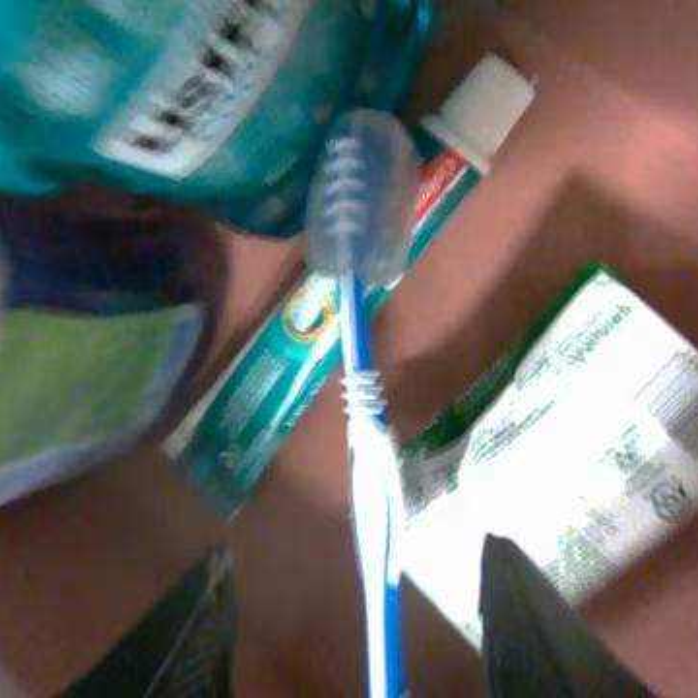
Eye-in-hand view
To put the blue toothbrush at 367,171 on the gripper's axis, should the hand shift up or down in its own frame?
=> In gripper coordinates, pointing straight at the blue toothbrush at 367,171 requires the gripper to move up.
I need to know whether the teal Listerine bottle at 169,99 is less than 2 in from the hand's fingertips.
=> No
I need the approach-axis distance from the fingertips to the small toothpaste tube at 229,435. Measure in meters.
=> The approach-axis offset between the TCP and the small toothpaste tube at 229,435 is 0.089 m.
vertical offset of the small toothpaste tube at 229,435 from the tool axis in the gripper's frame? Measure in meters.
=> For the arm to point straight at the small toothpaste tube at 229,435, its up/down shift in the gripper frame is 0.032 m down.
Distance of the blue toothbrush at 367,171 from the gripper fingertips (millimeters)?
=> From the end effector fingertips to the blue toothbrush at 367,171 it is 86 mm.
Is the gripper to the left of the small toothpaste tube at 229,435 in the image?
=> No
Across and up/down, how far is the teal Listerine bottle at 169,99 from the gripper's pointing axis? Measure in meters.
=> In the gripper frame, pointing the fingers straight at the teal Listerine bottle at 169,99 calls for a shift of 0.025 m left and 0.066 m up.
